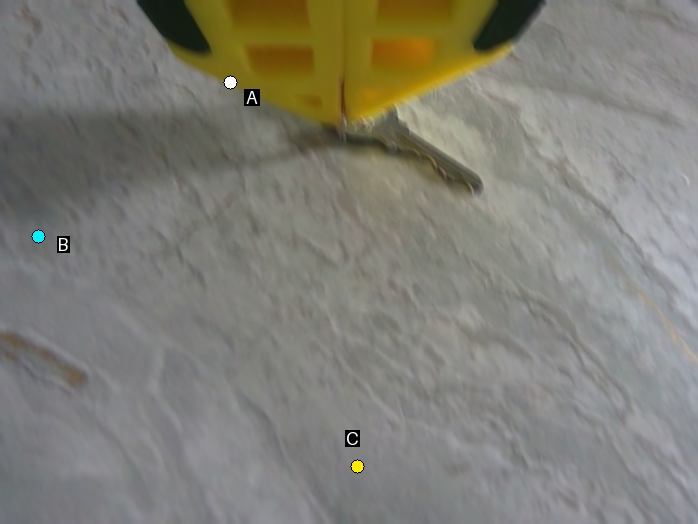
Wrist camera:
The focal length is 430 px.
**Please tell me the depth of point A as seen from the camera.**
2.9 in

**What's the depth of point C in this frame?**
2.7 in

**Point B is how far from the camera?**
3.2 in

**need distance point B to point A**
1.9 in

